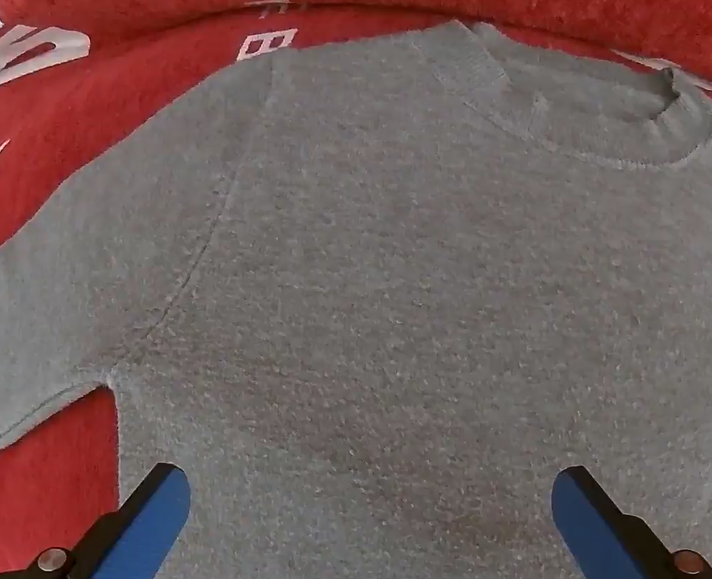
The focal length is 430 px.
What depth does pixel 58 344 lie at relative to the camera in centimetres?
19.6

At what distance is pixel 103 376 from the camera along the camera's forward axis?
0.603 ft

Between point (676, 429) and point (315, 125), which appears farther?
point (315, 125)

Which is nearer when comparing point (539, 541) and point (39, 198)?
point (539, 541)

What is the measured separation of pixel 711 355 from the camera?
15.5 centimetres

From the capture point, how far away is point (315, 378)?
171mm

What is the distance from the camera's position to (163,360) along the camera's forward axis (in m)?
0.182

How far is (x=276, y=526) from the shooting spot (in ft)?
0.506

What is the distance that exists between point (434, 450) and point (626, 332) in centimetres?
9.9

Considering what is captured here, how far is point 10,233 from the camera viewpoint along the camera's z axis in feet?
0.758

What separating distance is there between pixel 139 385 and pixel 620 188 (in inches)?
9.83

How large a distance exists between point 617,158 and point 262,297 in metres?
0.190

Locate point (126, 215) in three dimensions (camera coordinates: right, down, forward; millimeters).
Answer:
(-124, -43, 211)

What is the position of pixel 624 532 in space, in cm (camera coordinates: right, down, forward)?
(5.4, 4.7, 6.5)

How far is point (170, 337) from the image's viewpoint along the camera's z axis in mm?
185

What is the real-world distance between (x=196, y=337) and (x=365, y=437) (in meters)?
0.086

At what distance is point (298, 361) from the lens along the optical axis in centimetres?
17.4

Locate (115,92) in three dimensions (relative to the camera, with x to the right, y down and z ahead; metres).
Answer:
(-0.167, -0.143, 0.249)

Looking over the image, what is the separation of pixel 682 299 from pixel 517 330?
0.296 feet

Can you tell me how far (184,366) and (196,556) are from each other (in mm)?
85

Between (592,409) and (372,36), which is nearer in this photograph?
(592,409)
